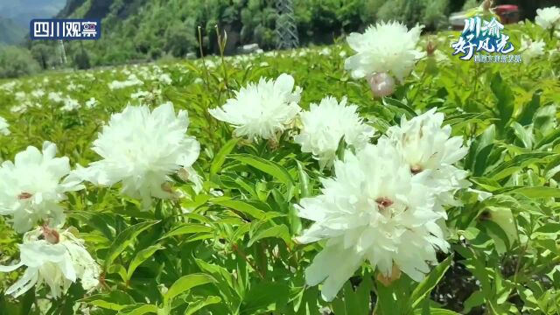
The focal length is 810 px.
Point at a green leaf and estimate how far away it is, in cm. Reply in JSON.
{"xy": [516, 164], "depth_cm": 87.1}
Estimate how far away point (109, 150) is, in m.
0.821
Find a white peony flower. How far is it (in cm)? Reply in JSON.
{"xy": [371, 220], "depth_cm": 67.5}
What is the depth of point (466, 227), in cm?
85.3
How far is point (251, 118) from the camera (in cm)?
97.9
